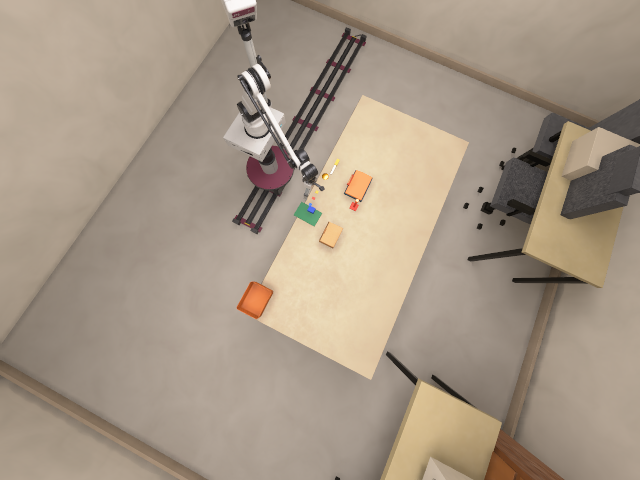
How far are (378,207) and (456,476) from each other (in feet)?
5.32

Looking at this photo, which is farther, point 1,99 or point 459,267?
point 459,267

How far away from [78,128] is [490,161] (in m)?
4.10

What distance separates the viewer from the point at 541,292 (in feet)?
7.82

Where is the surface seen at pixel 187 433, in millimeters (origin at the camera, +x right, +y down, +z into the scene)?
(-1203, 1757, 2077)

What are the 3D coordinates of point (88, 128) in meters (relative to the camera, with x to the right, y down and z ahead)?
(-2.060, -0.992, 2.036)

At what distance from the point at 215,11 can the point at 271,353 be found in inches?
151.09

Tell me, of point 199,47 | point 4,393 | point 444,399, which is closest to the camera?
point 444,399

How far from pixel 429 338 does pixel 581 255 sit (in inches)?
53.12

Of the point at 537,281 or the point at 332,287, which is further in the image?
the point at 537,281

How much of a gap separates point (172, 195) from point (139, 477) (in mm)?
2492

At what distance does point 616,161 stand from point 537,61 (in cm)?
171.6

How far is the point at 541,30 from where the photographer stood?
2253mm

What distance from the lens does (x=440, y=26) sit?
2.58 meters

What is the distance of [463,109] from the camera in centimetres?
275.2

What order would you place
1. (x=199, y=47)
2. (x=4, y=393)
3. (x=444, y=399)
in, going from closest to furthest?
(x=444, y=399) → (x=4, y=393) → (x=199, y=47)

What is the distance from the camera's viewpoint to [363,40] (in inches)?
112.12

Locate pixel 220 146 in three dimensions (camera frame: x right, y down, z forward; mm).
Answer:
(-1126, -1058, 2589)

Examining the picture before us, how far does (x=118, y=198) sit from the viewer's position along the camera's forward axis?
96.57 inches

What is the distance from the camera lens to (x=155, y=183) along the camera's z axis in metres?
2.49

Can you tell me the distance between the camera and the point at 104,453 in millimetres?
1902

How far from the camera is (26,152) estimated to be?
68.71 inches

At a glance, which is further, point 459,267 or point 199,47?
point 199,47
